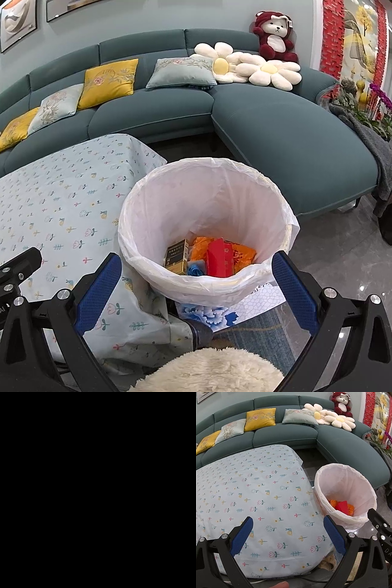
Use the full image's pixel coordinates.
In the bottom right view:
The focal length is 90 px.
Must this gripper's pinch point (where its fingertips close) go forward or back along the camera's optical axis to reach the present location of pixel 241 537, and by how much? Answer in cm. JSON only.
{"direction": "back", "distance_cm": 5.6}

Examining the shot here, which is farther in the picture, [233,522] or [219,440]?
[219,440]

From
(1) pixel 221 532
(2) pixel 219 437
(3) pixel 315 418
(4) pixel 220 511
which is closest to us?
(1) pixel 221 532

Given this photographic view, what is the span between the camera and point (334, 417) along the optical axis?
100.0 centimetres

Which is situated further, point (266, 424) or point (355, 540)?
point (266, 424)

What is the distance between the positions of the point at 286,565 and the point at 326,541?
0.110 metres

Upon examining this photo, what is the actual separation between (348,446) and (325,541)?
2.403ft

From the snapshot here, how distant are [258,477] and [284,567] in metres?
0.298

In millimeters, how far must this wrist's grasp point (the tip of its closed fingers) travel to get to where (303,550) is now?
121

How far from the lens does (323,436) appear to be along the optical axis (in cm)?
79.1

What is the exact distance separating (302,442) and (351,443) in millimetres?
506

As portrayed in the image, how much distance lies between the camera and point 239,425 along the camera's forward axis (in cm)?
79.4

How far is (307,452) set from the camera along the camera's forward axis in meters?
1.243

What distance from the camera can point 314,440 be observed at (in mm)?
897

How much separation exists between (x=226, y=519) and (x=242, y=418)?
1.403 meters

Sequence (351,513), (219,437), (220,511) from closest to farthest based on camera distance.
(220,511)
(351,513)
(219,437)

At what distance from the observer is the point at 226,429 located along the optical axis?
28.93 inches

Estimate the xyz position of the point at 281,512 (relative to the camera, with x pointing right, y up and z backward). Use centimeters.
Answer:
(-3.2, -5.9, -24.1)

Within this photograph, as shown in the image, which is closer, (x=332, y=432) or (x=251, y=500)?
(x=251, y=500)

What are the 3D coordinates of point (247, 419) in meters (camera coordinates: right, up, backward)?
(-0.586, 0.940, -0.850)

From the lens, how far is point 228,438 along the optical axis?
756mm

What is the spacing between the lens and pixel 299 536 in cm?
20.2

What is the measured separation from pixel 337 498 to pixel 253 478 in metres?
0.410

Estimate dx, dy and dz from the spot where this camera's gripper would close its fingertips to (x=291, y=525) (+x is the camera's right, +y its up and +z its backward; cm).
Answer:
(0.5, -5.4, -8.9)

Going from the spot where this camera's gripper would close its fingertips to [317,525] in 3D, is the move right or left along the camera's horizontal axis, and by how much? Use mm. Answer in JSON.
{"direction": "right", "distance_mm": 70}

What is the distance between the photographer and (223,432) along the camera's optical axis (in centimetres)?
72.5

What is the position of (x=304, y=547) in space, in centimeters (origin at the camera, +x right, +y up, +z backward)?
(2.6, -13.4, -18.5)
